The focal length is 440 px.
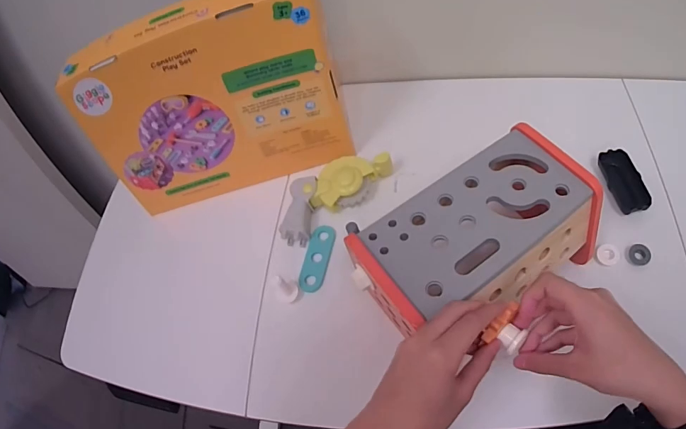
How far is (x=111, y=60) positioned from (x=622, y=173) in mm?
752

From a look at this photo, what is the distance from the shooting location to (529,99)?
663 millimetres

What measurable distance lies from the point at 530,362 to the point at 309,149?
471mm

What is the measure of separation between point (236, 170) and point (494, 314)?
1.633 ft

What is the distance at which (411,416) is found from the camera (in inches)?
12.01

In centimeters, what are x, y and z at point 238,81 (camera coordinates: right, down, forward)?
(-15.0, -17.6, 57.1)

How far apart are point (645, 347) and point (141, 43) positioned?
63.9cm

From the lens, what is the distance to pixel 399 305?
15.67 inches

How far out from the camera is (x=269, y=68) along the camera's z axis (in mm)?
559

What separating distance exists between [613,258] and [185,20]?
0.643m

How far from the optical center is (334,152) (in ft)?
2.254

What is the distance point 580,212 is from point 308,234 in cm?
38.1

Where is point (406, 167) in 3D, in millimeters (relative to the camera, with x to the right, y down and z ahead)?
(102, -76, 696)

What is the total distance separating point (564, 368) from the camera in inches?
12.03

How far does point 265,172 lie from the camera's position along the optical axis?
717mm

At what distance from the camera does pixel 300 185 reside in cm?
65.2

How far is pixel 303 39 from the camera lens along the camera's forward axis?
52.4 centimetres

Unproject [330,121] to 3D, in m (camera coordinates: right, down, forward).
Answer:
(-0.021, -0.137, 0.641)
